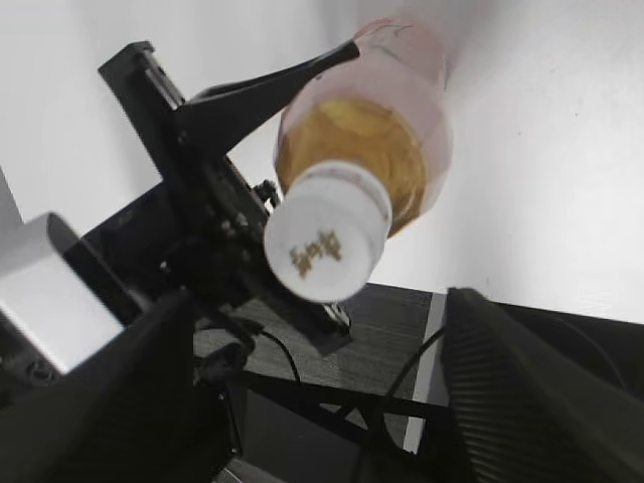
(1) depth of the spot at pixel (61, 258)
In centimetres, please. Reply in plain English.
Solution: The spot at pixel (61, 258) lies at roughly 15.0 centimetres from the camera.
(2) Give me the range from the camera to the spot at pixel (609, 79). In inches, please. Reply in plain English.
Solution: Measured from the camera, the spot at pixel (609, 79) is 10.4 inches away.
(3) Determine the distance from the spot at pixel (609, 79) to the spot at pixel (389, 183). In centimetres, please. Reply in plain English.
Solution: The spot at pixel (389, 183) lies at a distance from the spot at pixel (609, 79) of about 18.2 centimetres.
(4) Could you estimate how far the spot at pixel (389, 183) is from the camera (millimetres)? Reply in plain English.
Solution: Along the camera's viewing axis, the spot at pixel (389, 183) is 153 millimetres out.
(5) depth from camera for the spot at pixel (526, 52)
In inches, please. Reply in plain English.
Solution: The spot at pixel (526, 52) appears at a camera distance of 10.9 inches.
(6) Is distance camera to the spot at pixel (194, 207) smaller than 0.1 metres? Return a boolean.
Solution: false
